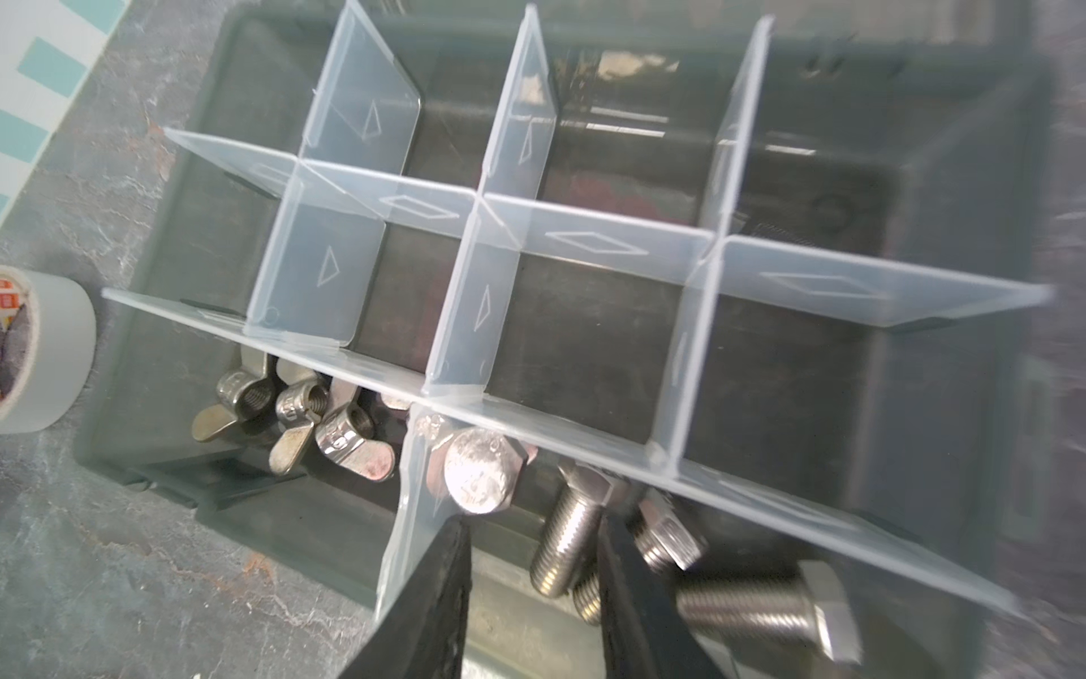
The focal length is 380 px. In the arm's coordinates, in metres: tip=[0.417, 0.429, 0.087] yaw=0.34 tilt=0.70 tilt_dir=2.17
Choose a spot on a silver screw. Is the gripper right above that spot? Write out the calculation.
Silver screw: pixel (669, 543)
Where the gripper would land: (558, 497)
Offset right in the picture ≈ 0.038 m
Offset up in the picture ≈ -0.010 m
Picture right, in the arm's axes = (cos(yaw), sin(yaw)) = (cos(0.34), sin(0.34)) = (0.943, 0.333)
Picture up, in the arm's axes = (-sin(yaw), cos(yaw)) = (-0.333, 0.943)
Move = offset right × picture right + offset up × picture up = 0.038 × (0.943, 0.333) + (-0.010) × (-0.333, 0.943) = (0.039, 0.003) m
Target = tip + move = (0.417, 0.429) + (0.039, 0.003) = (0.456, 0.432) m
Distance to move = √(0.039² + 0.003²) = 0.039 m
Lined up (within 0.02 m)? 0.039 ≥ 0.02, so no
